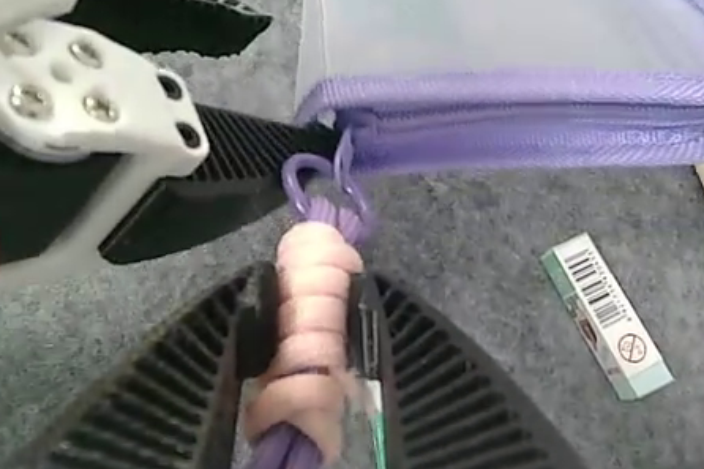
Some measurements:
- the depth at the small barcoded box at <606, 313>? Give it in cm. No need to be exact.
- roughly 25 cm
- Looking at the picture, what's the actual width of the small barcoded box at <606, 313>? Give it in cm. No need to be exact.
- roughly 2 cm
